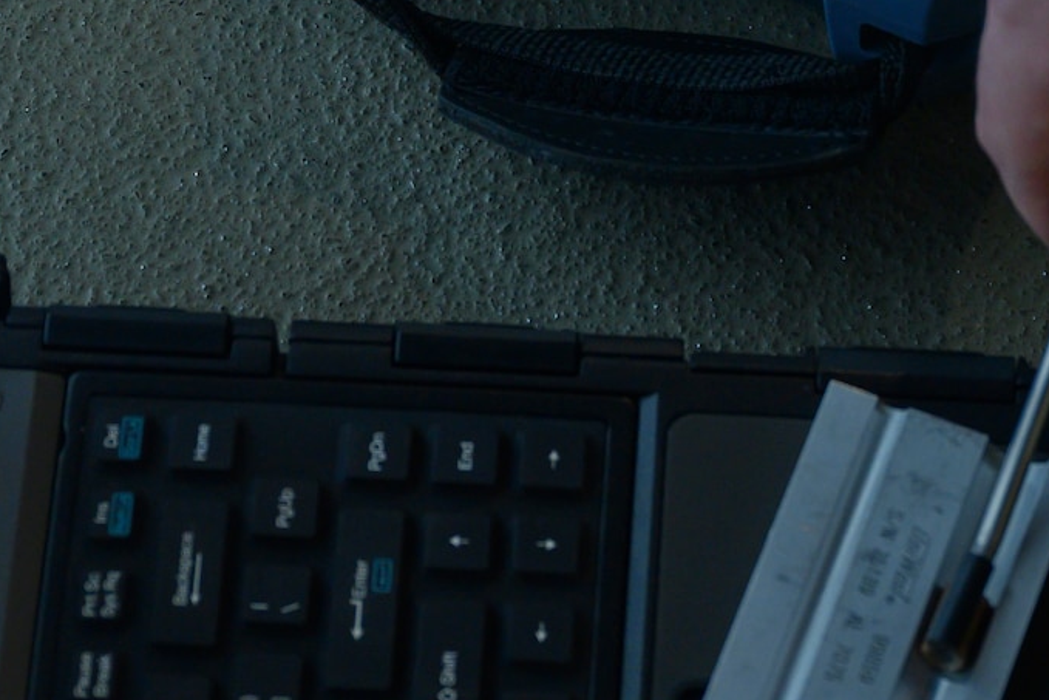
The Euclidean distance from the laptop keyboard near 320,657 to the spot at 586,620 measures 54 millimeters.
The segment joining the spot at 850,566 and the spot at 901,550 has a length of 11 millimeters.
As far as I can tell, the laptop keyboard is 621 millimeters from the camera.
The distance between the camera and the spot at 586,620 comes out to 630 millimeters.
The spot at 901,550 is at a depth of 634 millimeters.
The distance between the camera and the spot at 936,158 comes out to 771 millimeters.
